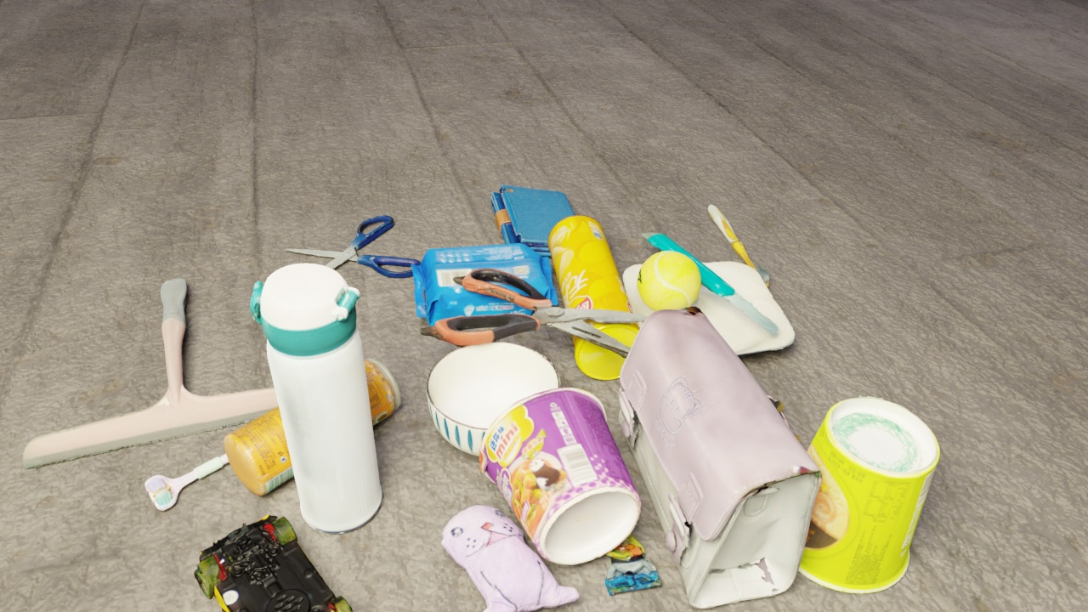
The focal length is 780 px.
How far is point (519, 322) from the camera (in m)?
0.737
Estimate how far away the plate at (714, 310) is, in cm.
84.6
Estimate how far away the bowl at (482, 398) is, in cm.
69.5
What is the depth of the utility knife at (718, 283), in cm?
85.8
